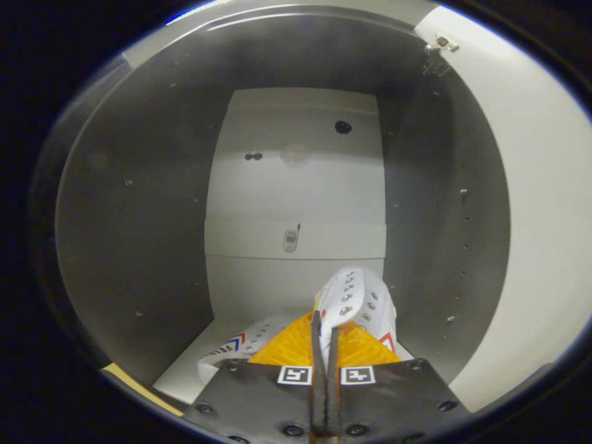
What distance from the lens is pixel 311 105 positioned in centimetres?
38.4

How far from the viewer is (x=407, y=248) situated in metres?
0.270

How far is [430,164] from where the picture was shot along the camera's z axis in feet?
0.690

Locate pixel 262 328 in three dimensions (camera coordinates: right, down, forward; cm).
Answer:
(-6.1, 19.3, 28.1)

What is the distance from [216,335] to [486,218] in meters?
0.426

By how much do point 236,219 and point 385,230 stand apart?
0.282m

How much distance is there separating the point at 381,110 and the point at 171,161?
16.80 inches

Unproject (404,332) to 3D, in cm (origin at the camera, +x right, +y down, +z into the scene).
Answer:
(16.4, 20.2, 23.9)

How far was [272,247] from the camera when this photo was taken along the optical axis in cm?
36.0

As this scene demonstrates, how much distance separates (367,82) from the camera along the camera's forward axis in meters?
0.332

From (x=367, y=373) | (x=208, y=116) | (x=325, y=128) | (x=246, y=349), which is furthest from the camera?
(x=325, y=128)

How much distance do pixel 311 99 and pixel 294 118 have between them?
77mm

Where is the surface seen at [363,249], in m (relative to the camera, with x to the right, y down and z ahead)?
(0.125, 0.059, 0.357)

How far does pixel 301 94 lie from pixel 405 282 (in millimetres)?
497

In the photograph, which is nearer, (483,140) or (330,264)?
(483,140)

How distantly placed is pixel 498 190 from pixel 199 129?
1.358 feet

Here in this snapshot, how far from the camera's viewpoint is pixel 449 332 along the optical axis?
0.461ft

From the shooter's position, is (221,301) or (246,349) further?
(221,301)

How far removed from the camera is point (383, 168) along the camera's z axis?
37.1cm

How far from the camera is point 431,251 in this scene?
0.207m

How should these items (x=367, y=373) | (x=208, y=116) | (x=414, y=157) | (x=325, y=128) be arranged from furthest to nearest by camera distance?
(x=325, y=128)
(x=208, y=116)
(x=414, y=157)
(x=367, y=373)

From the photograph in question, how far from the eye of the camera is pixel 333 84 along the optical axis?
1.198 ft
